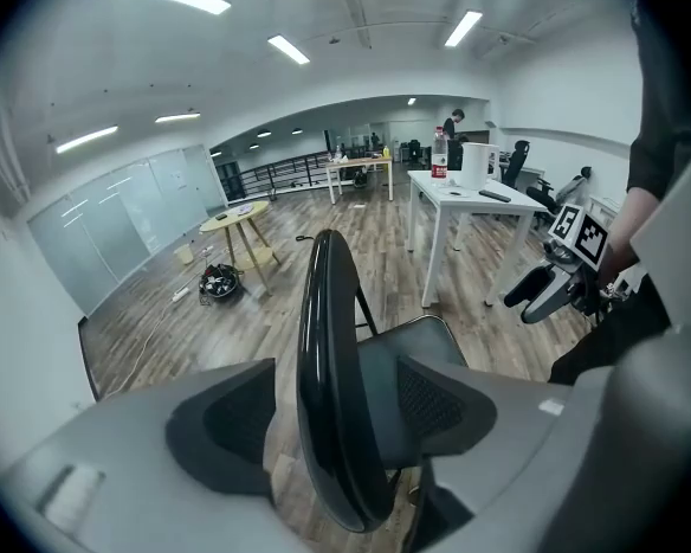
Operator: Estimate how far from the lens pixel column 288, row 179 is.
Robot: around 4.61 m
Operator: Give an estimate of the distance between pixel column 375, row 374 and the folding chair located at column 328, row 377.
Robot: around 0.45 m
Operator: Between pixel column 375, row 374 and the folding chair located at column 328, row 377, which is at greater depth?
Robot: pixel column 375, row 374
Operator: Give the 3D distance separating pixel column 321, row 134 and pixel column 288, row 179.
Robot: around 1.69 m
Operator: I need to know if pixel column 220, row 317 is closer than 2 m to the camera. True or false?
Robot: true
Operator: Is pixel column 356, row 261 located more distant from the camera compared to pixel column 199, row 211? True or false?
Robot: false
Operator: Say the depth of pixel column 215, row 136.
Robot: around 3.55 m
